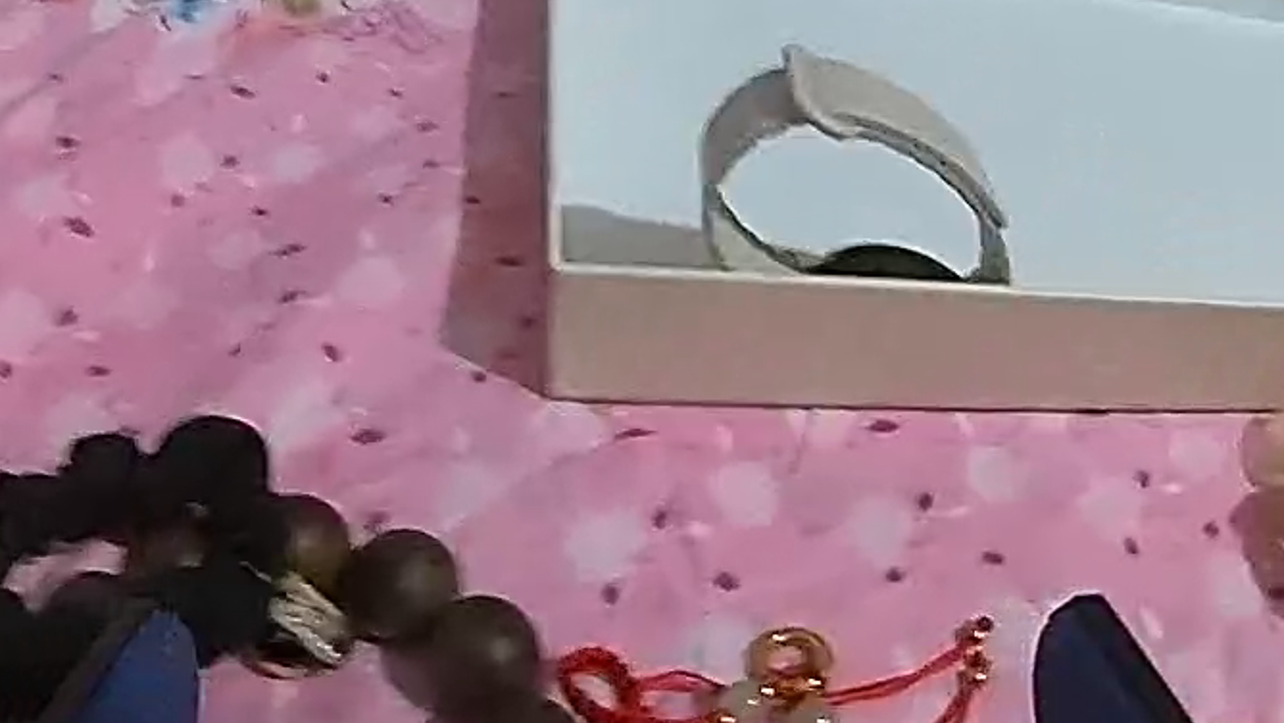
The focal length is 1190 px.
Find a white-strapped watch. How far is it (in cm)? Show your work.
Location: (827, 97)
Opposite edges: (700, 156), (980, 169)
Apparent size = √((980 − 700)² + (169 − 156)²) = 280 px
True size ≈ 5.5 cm
Distance from the camera = focal length × true size ÷ apparent size = 1190 × 5.5 ÷ 280 = 23.4 cm
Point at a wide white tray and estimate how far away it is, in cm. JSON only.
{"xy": [1202, 122], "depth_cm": 35.2}
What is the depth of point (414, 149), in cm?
29.9
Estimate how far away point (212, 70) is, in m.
0.312
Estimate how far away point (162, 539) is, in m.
0.177
